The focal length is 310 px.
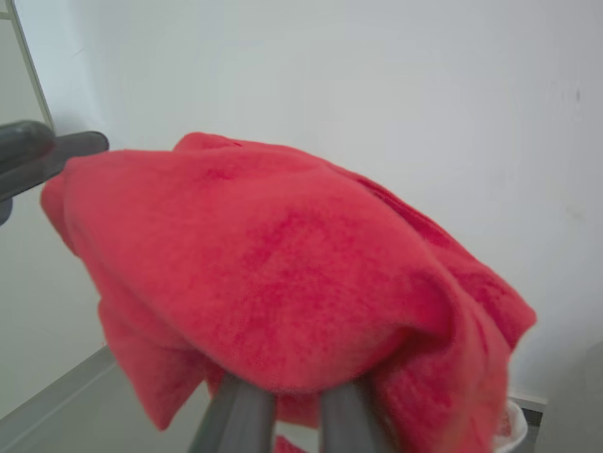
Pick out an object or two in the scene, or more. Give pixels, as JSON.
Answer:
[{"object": "garment", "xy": [279, 264]}]

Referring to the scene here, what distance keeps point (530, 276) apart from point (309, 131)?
445 mm

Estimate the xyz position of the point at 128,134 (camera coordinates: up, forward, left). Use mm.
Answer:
(239, 808, 451)

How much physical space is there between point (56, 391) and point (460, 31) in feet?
3.69

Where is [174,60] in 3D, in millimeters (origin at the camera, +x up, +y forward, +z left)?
(348, 661, 268)

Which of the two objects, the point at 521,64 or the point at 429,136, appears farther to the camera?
the point at 429,136

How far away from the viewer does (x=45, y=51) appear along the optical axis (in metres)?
0.76

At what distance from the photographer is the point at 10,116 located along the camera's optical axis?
662 millimetres

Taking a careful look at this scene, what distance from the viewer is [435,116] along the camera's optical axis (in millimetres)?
469

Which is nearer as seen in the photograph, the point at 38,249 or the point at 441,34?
the point at 441,34

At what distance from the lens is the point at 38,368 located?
2.275ft

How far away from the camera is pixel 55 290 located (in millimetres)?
738

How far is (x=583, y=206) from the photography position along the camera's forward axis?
1.361ft

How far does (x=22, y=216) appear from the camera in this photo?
0.69 metres

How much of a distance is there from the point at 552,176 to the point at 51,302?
1.05 m

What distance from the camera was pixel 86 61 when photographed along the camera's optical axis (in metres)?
0.79

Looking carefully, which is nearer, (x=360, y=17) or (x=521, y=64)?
(x=521, y=64)

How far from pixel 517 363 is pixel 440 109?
1.545 ft
